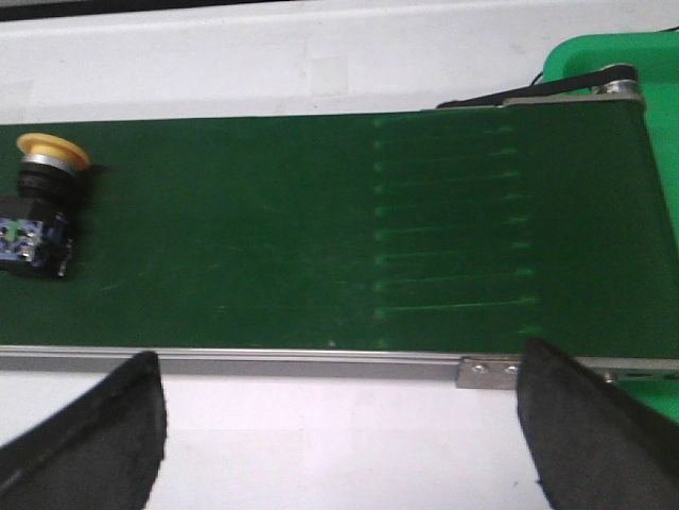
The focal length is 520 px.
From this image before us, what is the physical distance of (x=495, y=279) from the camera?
270 millimetres

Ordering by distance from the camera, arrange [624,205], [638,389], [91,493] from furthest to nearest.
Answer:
1. [638,389]
2. [624,205]
3. [91,493]

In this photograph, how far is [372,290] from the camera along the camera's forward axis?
27.6 centimetres

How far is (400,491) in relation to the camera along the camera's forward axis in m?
0.30

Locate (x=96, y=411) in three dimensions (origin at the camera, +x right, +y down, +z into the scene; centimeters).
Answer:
(-3.9, 2.8, 8.7)

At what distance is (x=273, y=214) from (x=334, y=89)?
0.17 metres

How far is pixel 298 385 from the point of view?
1.085 ft

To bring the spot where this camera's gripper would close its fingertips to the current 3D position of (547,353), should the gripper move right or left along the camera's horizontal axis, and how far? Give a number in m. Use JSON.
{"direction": "right", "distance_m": 0.039}

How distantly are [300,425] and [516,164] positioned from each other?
0.20m

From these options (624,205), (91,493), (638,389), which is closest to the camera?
(91,493)

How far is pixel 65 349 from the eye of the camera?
28.7cm

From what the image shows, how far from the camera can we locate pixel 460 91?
0.41 m

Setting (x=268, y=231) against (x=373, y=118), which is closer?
(x=268, y=231)

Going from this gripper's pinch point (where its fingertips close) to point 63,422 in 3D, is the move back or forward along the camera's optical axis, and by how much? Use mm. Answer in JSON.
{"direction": "back", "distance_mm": 33}

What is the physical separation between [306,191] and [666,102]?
0.27 metres

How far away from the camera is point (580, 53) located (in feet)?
1.22

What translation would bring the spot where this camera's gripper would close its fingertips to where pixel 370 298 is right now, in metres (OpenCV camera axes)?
(0.015, -0.003, 0.158)

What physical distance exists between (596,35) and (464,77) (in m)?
0.09

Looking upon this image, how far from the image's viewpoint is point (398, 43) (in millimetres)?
436

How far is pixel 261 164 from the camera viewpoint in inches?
12.52

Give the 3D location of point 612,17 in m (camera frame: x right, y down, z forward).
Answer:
(0.220, -0.179, 0.419)

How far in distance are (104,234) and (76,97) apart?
202 mm

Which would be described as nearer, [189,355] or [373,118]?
[189,355]

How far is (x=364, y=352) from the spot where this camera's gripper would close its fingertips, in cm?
14.9

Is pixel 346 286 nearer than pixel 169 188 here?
Yes

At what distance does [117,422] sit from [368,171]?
0.23m

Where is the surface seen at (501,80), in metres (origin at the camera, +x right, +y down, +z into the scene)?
(0.128, -0.125, 0.407)
